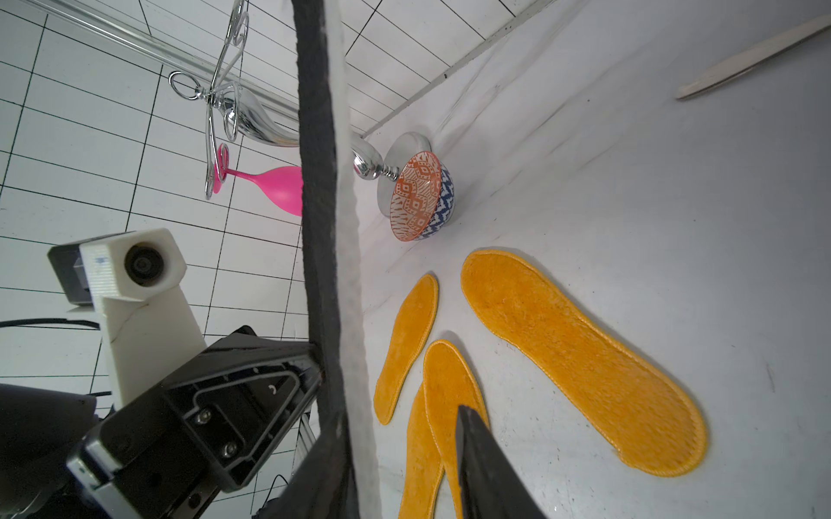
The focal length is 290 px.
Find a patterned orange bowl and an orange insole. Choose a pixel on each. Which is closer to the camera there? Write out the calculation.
Patterned orange bowl: pixel (422, 195), depth ≈ 43.8 cm
Orange insole: pixel (645, 415), depth ≈ 19.5 cm
Compare the depths: 19.5 < 43.8
Closer to the camera: orange insole
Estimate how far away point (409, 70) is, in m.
0.540
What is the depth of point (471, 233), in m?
0.371
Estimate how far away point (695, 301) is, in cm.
18.8
